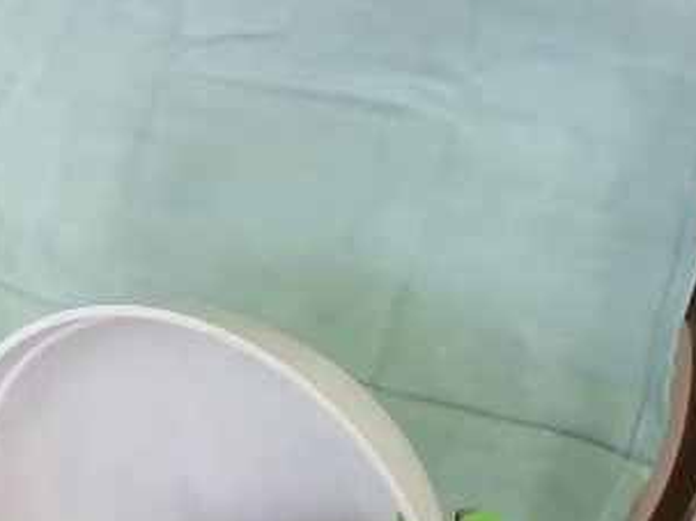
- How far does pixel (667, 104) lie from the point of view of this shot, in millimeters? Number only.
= 253
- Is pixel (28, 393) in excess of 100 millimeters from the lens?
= yes
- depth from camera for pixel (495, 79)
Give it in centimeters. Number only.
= 27.4
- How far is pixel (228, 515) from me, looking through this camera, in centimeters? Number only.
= 16.8
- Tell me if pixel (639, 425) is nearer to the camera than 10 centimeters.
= no
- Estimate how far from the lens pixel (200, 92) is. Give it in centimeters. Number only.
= 30.5
